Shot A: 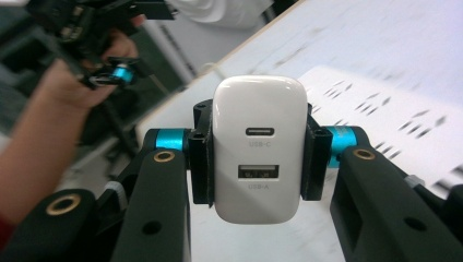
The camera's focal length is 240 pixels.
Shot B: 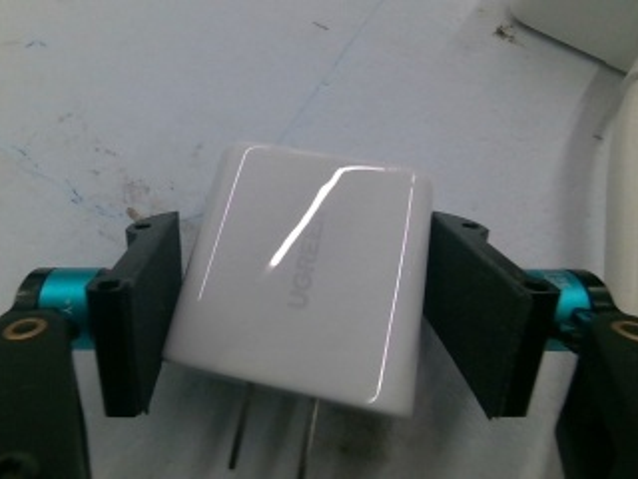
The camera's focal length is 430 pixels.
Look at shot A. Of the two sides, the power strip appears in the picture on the right.
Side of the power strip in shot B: right.
